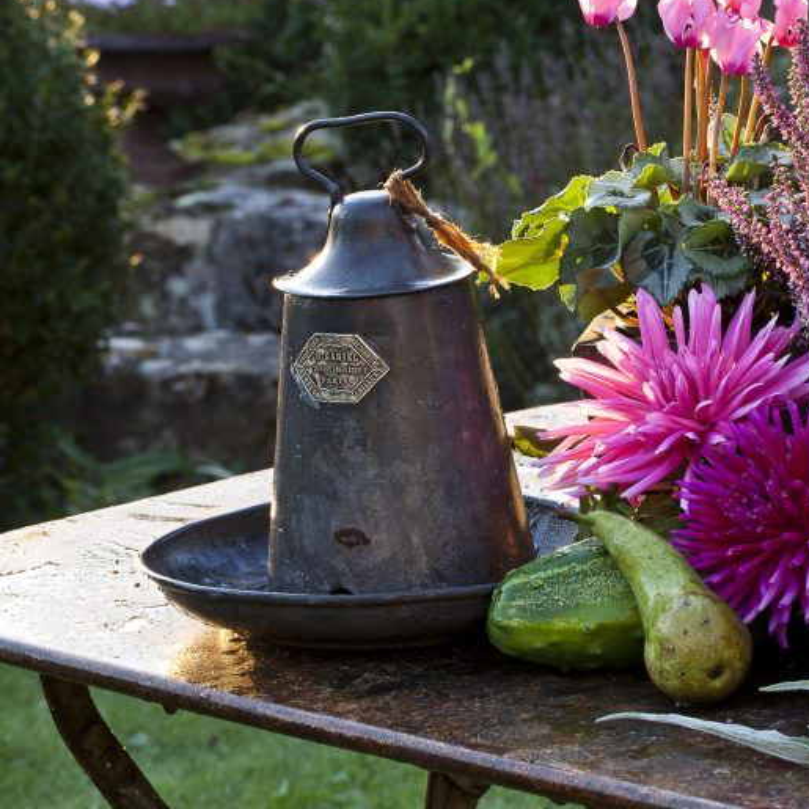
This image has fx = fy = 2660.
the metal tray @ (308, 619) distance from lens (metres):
1.48
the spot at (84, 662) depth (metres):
1.51
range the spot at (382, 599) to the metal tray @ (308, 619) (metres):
0.05
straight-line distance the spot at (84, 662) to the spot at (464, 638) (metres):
0.22
